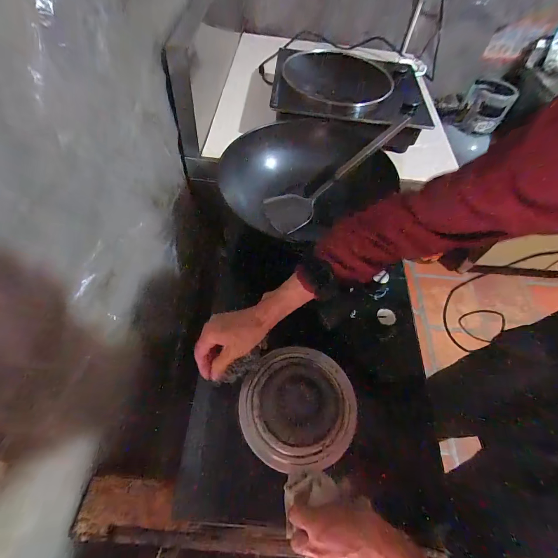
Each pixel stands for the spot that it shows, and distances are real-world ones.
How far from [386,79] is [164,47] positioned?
70.6 centimetres

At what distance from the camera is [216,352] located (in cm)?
42.1

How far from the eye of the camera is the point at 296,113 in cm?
73.8

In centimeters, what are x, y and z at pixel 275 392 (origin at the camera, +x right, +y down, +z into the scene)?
(-0.6, 18.7, 47.9)

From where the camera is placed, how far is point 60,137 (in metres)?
0.336

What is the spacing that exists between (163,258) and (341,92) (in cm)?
76.8

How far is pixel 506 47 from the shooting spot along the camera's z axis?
1262mm

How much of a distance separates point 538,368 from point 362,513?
1.085 ft

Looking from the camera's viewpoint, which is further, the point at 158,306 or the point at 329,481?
the point at 158,306

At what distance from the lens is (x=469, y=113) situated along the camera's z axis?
49.82 inches

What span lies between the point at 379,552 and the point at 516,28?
1.848m

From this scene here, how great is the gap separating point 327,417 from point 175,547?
0.282 metres

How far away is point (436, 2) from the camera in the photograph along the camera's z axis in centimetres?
112.2

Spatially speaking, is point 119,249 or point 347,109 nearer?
point 119,249

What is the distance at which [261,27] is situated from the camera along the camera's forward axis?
1.260 m

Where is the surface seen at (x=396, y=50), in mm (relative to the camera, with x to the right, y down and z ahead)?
(506, -983, 1250)

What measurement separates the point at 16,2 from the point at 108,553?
0.650 m

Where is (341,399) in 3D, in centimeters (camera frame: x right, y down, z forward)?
(10.5, 20.2, 48.7)

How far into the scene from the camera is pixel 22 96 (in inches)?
11.21

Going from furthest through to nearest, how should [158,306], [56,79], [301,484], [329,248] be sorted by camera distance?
[329,248], [158,306], [301,484], [56,79]

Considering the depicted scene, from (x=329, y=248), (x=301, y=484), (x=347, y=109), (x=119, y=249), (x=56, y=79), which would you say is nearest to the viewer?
(x=56, y=79)

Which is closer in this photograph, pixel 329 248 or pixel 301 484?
pixel 301 484

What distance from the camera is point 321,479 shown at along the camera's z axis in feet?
1.368
